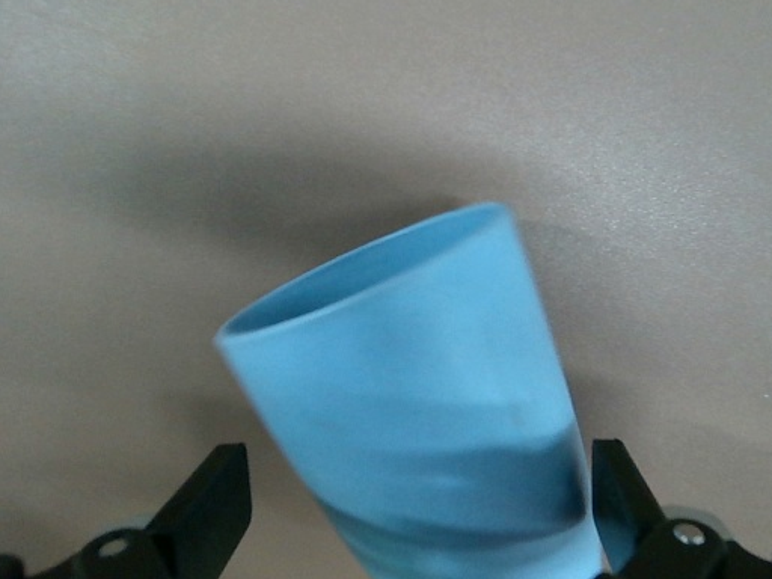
How much higher or lower than the tool line is the light-blue cup, as seen by the wrist camera? Roughly is fine.
Answer:
Looks like 39 mm up.
